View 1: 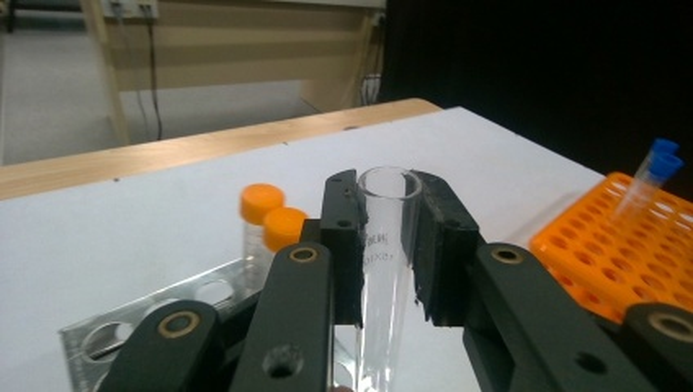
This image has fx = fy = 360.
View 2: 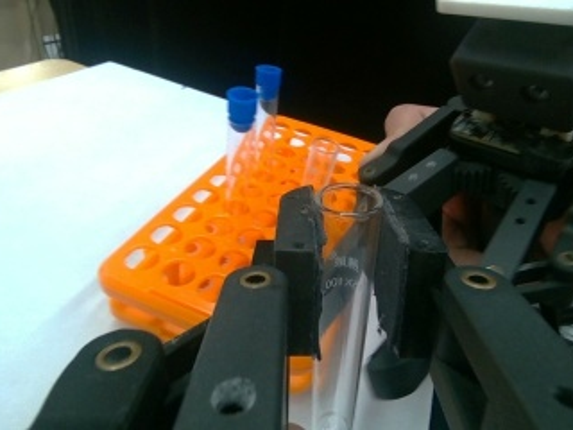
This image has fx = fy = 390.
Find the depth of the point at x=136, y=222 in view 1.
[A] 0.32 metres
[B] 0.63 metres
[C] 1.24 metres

[A] 0.32 metres

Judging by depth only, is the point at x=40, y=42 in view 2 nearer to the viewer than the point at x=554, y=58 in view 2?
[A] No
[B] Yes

[A] No

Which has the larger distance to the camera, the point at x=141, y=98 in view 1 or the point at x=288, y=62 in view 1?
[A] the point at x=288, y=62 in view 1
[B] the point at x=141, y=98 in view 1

[A] the point at x=288, y=62 in view 1

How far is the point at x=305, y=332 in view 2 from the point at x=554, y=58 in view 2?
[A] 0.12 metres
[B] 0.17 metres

[A] 0.12 metres

